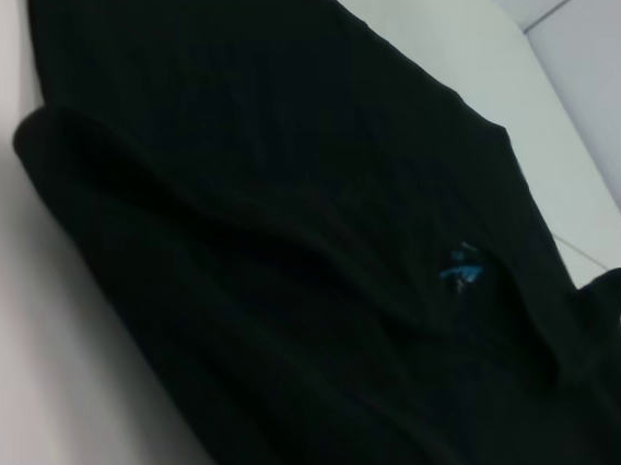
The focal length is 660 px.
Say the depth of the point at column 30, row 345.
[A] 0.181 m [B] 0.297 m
[A]
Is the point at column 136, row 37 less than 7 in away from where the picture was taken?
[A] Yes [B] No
[B]
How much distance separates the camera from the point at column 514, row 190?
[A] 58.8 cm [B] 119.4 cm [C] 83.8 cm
[A]
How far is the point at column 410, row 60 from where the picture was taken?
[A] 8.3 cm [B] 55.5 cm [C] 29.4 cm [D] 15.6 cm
[B]
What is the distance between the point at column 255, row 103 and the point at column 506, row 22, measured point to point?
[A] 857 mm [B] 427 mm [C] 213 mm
[A]
